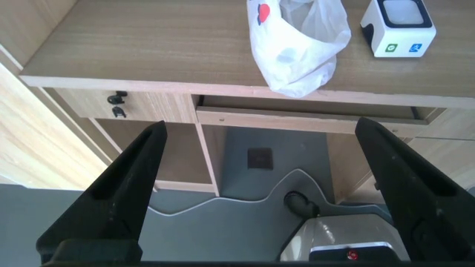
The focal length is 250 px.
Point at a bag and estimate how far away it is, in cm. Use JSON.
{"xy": [294, 40], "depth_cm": 34.8}
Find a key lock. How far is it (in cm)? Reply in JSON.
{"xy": [114, 99], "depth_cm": 49.5}
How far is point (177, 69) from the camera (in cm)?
47.5
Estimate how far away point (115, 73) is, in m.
0.469
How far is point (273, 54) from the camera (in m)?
0.369
